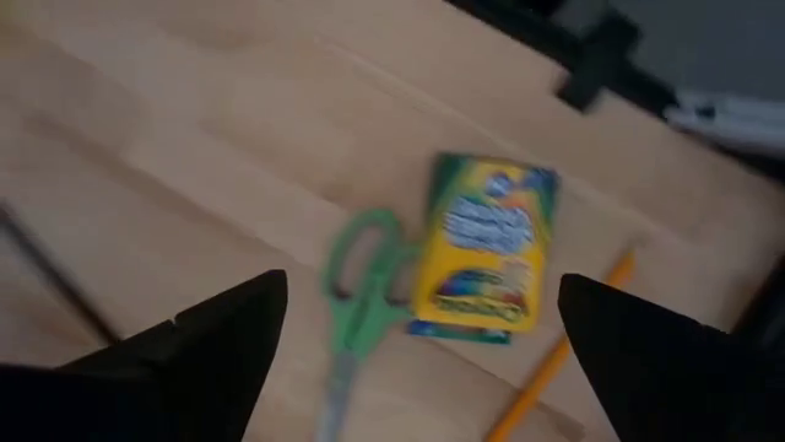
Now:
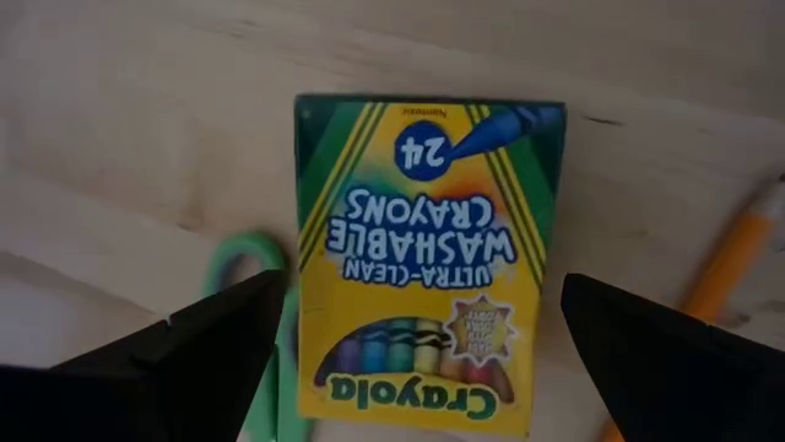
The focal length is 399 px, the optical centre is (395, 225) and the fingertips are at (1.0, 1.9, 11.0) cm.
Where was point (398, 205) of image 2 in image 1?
[482, 209]
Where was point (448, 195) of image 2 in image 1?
[506, 207]
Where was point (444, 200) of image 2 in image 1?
[504, 210]
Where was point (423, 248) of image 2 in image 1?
[492, 232]
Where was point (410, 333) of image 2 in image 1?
[478, 275]
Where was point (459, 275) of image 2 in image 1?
[507, 247]
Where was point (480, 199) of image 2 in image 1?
[521, 213]
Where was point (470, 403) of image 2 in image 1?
[508, 314]
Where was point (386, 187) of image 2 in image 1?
[477, 200]
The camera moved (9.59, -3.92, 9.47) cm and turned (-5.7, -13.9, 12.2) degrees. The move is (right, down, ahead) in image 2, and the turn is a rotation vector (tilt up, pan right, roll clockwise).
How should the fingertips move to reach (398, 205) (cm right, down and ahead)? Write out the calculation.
Match in image 1: (482, 209)
Lens distortion: small
Corrected for the turn = (482, 209) rotated by (5.7, 13.9, -12.2) degrees = (582, 135)
Disparity in x = 582 - 398 = 184 px
Pixels from centre = 582 - 395 = 187 px
Depth = (focal length * move right - pixels from centre * move ahead) / disparity = (399 * 9.59 - 187 * 9.47) / 184 = (3826.41 - 1770.89) / 184 = 2055.52 / 184 = 11.2 cm
Right of the camera = (x - centre x) * depth / focal length = (398 - 395) * 11.2 / 399 = 0.1 cm
Down from the camera = (y - centre y) * depth / focal length = (205 - 225) * 11.2 / 399 = -0.6 cm
From the fingertips = (right, down, depth) - fingertips = (0.1, -0.6, 11.2) - (1.0, 1.9, 11.0) = (-0.9, -2.5, 0.2) cm
If I closed now, would that point be between the fingertips? no
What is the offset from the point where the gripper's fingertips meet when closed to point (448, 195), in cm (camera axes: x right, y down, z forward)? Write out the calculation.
Match in image 1: (506, 207)
Lens distortion: small
Corrected for the turn = (506, 207) rotated by (5.7, 13.9, -12.2) degrees = (610, 126)
Disparity in x = 610 - 448 = 162 px
Pixels from centre = 610 - 395 = 215 px
Depth = (focal length * move right - pixels from centre * move ahead) / disparity = (399 * 9.59 - 215 * 9.47) / 162 = (3826.41 - 2036.05) / 162 = 1790.36 / 162 = 11.1 cm
Right of the camera = (x - centre x) * depth / focal length = (448 - 395) * 11.1 / 399 = 1.5 cm
Down from the camera = (y - centre y) * depth / focal length = (195 - 225) * 11.1 / 399 = -0.8 cm
From the fingertips = (right, down, depth) - fingertips = (1.5, -0.8, 11.1) - (1.0, 1.9, 11.0) = (0.5, -2.7, 0.1) cm
If I closed now, would that point be between the fingertips? no
